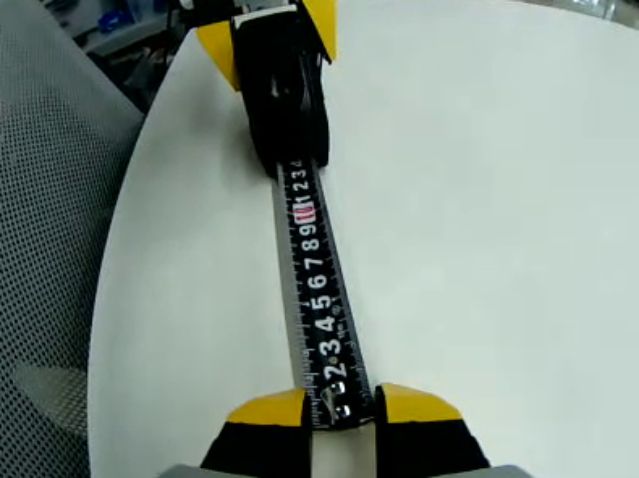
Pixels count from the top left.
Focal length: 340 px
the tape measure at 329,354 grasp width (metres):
0.023
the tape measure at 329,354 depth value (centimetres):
12.1
